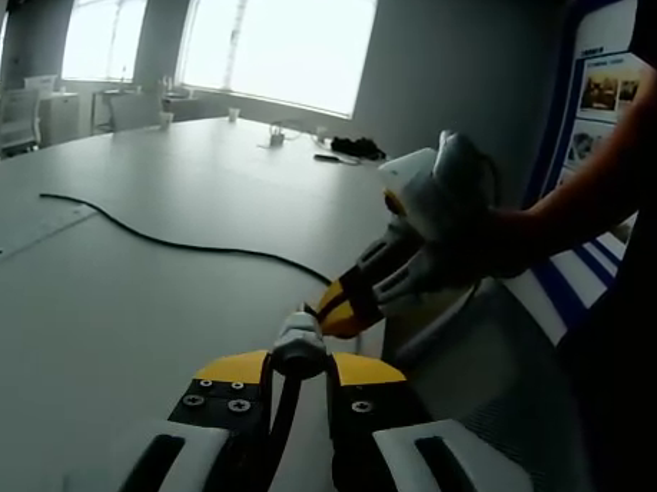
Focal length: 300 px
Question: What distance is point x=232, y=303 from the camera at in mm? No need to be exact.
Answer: ~398 mm.

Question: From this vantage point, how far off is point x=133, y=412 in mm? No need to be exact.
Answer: ~213 mm.

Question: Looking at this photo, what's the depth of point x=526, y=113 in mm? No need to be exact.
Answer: ~1824 mm.

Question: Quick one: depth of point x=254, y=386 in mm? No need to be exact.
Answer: ~86 mm.

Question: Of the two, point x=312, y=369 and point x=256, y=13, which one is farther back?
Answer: Point x=256, y=13.

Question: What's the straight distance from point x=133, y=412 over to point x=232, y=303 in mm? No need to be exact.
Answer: ~209 mm.

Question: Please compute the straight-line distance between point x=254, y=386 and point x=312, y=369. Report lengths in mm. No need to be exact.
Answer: ~29 mm.

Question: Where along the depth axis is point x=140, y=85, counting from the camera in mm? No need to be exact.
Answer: ~2617 mm.

